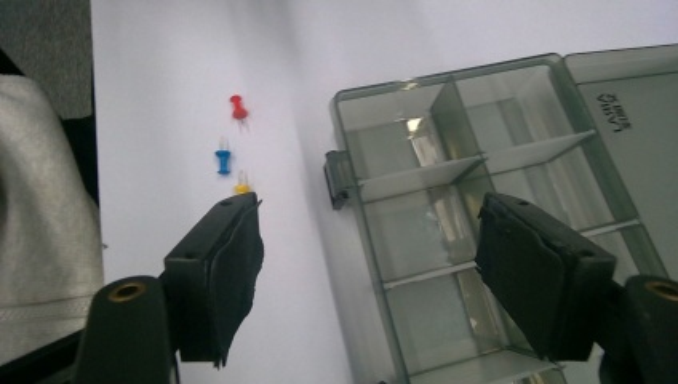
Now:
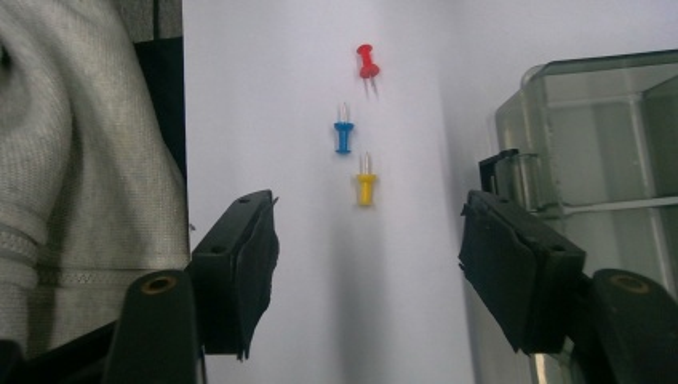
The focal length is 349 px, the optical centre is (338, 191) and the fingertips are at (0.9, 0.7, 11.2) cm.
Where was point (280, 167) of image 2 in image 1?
[175, 189]
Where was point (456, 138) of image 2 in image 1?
[310, 155]
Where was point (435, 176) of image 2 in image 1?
[297, 186]
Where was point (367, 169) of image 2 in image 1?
[244, 185]
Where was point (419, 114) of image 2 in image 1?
[281, 141]
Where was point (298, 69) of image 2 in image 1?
[186, 116]
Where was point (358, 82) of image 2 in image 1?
[233, 122]
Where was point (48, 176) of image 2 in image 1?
out of view
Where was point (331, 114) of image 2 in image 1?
[213, 145]
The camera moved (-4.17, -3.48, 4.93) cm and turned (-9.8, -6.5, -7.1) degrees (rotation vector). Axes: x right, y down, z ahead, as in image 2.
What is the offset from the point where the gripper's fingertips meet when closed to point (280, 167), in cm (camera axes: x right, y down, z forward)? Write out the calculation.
Same point in image 1: (175, 189)
Lens distortion: small
With the camera's turn undone = (175, 189) rotated by (9.8, 6.5, 7.1) degrees = (223, 113)
Parallax in x = 223 - 280 = -57 px
Pixels from centre = 223 - 338 = -115 px
Depth = (focal length × move right - pixels from centre × move ahead) / parallax = (349 × (-4.17) - (-115) × 4.93) / (-57) = (-1455.33 - (-566.95)) / (-57) = -888.38 / (-57) = 15.6 cm
Right of the camera = (x - centre x) × depth / focal length = (280 - 338) × 15.6 / 349 = -2.6 cm
Down from the camera = (y - centre y) × depth / focal length = (167 - 191) × 15.6 / 349 = -1.1 cm
From the fingertips = (right, down, depth) - fingertips = (-2.6, -1.1, 15.6) - (0.9, 0.7, 11.2) = (-3.5, -1.8, 4.4) cm
Between the fingers? no
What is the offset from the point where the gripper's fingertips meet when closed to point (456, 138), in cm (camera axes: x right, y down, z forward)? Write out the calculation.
Same point in image 1: (310, 155)
Lens distortion: small
With the camera's turn undone = (310, 155) rotated by (9.8, 6.5, 7.1) degrees = (358, 92)
Parallax in x = 358 - 456 = -98 px
Pixels from centre = 358 - 338 = 20 px
Depth = (focal length × move right - pixels from centre × move ahead) / parallax = (349 × (-4.17) - 20 × 4.93) / (-98) = (-1455.33 - 98.6) / (-98) = -1553.93 / (-98) = 15.9 cm
Right of the camera = (x - centre x) × depth / focal length = (456 - 338) × 15.9 / 349 = 5.4 cm
Down from the camera = (y - centre y) × depth / focal length = (138 - 191) × 15.9 / 349 = -2.4 cm
From the fingertips = (right, down, depth) - fingertips = (5.4, -2.4, 15.9) - (0.9, 0.7, 11.2) = (4.5, -3.1, 4.7) cm
Between the fingers? no
